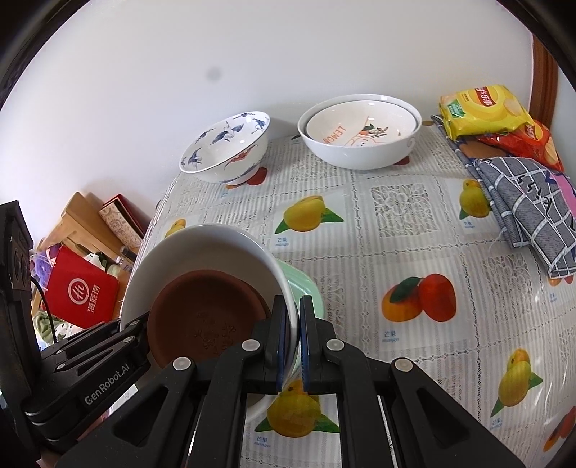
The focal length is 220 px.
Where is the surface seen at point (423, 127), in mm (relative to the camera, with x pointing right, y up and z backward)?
(258, 233, -337)

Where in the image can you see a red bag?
(81, 293)

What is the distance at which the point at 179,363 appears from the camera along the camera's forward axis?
0.064 m

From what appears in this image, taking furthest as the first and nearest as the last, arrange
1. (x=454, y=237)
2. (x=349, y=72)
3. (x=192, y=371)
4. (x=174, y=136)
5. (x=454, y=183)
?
(x=174, y=136) > (x=349, y=72) > (x=454, y=183) > (x=454, y=237) > (x=192, y=371)

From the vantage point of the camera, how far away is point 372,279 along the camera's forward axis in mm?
224

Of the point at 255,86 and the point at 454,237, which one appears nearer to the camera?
the point at 454,237

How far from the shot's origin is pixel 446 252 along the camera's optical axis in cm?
20.9

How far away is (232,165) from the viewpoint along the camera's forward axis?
12.14 inches

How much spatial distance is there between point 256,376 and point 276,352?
0.012 metres

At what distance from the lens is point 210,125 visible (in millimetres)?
419

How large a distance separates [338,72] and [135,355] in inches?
18.80

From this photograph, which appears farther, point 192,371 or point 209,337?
point 209,337

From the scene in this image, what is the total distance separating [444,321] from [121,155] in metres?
0.786

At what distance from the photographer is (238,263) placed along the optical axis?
14.0cm

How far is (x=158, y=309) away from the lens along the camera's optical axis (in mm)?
110

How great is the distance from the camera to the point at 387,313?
200 mm

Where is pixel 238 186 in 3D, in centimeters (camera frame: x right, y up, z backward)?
(-9.9, 10.7, -38.3)

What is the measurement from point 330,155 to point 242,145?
0.222 meters
